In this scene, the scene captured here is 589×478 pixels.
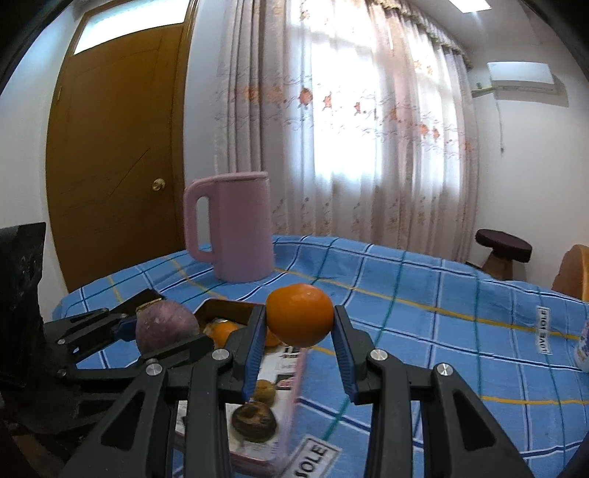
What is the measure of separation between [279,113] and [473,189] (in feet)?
6.564

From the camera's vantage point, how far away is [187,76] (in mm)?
779

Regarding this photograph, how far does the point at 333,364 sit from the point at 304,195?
0.963 metres

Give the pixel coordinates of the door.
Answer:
[110, 154]

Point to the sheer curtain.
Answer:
[368, 146]

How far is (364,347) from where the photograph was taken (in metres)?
0.083

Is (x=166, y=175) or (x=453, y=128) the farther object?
(x=453, y=128)

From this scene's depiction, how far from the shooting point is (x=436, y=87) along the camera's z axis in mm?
1237

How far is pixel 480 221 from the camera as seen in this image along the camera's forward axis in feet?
5.954

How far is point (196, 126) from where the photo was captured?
2.839 ft

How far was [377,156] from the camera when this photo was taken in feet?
4.088

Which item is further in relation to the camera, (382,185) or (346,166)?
(382,185)

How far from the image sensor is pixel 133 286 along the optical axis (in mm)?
374

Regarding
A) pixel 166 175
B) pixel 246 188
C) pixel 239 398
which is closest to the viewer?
pixel 239 398

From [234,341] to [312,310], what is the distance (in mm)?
39

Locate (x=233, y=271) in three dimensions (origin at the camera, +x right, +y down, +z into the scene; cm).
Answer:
(-12.7, 3.7, 44.2)

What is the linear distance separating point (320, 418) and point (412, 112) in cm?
170.1

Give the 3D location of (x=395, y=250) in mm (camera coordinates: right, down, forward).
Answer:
(198, -4, 424)

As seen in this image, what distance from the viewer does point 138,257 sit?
907 mm
